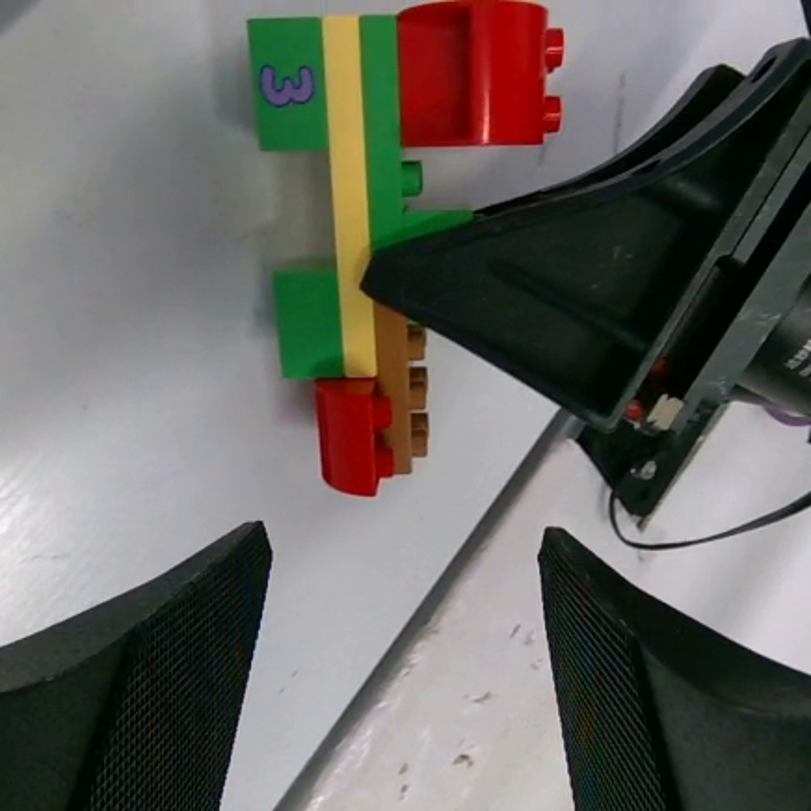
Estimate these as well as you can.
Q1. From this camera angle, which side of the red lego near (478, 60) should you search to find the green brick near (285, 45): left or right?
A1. left

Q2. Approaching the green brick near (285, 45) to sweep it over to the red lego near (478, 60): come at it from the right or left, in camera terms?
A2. left

